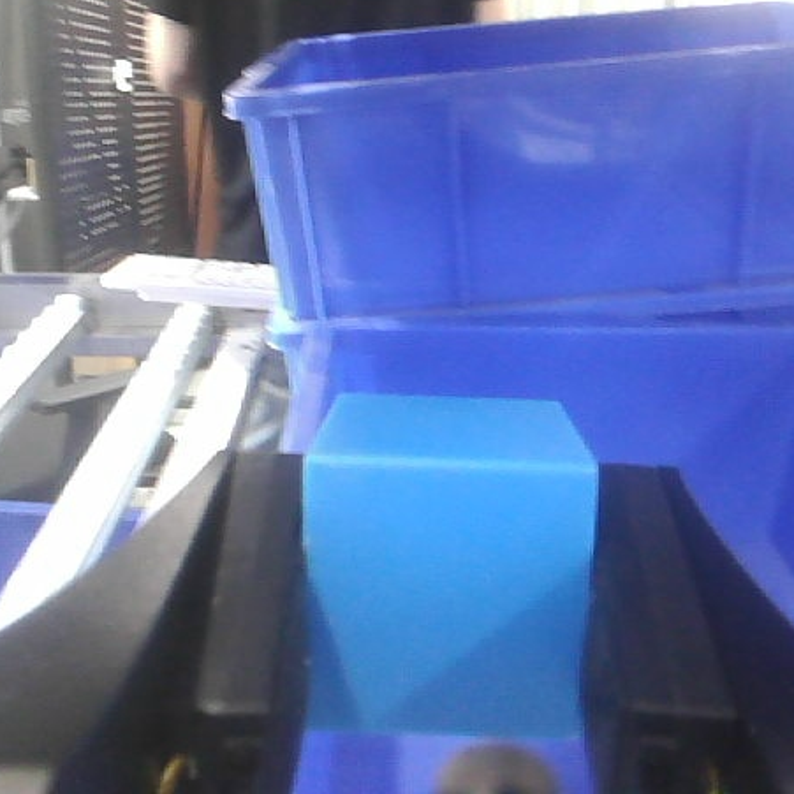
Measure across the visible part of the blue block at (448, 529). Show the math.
Physical size: about 4.8 cm
Edges: (441, 731), (453, 398)
Size in pixels = sqrt((453 - 441)^2 + (731 - 398)^2) = 333 px
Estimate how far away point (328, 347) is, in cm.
54.9
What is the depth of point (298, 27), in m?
1.154
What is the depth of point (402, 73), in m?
0.845
